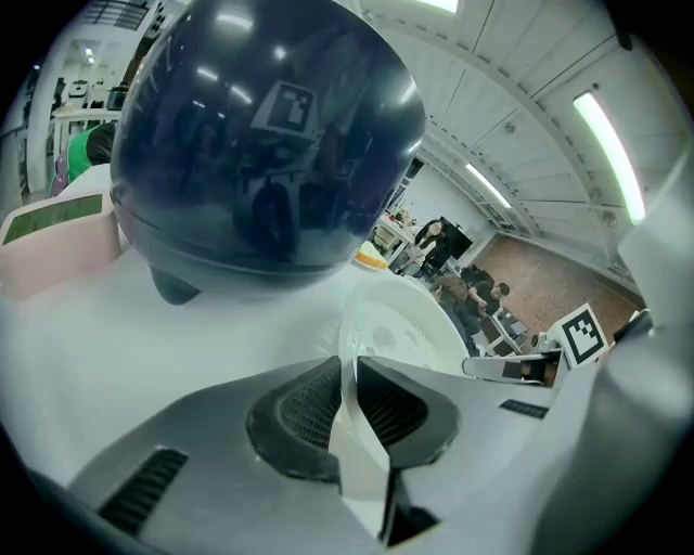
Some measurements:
**Question:** Estimate how far from the lens point x=440, y=151 is. A rough figure will do. Write numbers in words.
**Answer:** Two hundred ninety-two centimetres

**Question:** How far away does point x=444, y=338 sit from the point where this was shot? A rough figure will do. Write numbers in words.
**Answer:** Twenty centimetres

**Question:** Is it more than 4 centimetres from the camera to point x=324, y=374?
**Answer:** Yes

**Question:** Which of point x=435, y=177 and point x=258, y=362 is at the greater distance from the camera?
**Answer:** Point x=435, y=177

